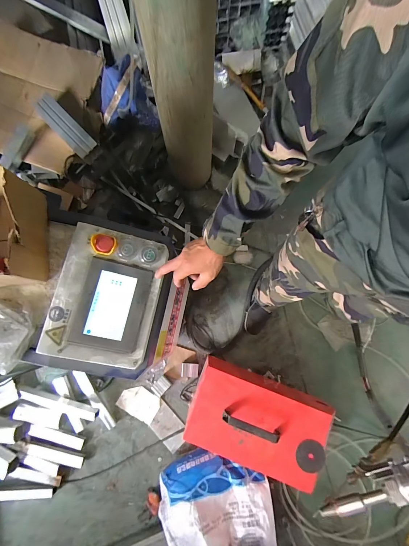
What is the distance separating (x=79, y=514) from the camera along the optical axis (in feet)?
3.562

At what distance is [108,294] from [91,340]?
0.112 metres

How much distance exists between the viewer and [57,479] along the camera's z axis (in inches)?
42.95

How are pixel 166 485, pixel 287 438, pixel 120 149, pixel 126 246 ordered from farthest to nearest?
pixel 120 149 > pixel 166 485 > pixel 287 438 > pixel 126 246

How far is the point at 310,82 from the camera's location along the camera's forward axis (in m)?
0.256

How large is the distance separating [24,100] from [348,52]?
4.596 feet

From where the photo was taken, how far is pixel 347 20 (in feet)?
0.634

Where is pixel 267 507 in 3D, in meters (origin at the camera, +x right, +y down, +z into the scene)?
(0.237, 0.879, 0.960)

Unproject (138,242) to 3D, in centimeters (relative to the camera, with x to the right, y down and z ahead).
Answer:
(-16.4, -7.7, 64.0)

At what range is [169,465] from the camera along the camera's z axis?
1065mm

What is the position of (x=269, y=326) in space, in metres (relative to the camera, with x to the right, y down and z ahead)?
(0.323, 0.262, 1.262)

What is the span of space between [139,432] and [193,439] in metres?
0.452

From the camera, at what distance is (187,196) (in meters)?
1.405

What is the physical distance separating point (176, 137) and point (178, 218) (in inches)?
16.29

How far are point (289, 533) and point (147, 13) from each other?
1.831 meters

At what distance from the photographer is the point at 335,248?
46.6cm

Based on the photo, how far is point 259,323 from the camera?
125.8 centimetres

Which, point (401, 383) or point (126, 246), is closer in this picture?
point (126, 246)

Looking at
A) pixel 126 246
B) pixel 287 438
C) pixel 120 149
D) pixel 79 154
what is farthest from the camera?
pixel 120 149

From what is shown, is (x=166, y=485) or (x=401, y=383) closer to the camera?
(x=166, y=485)

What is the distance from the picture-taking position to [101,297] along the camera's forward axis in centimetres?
60.9

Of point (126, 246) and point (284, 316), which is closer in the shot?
point (126, 246)

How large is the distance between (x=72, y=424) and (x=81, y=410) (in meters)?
0.145
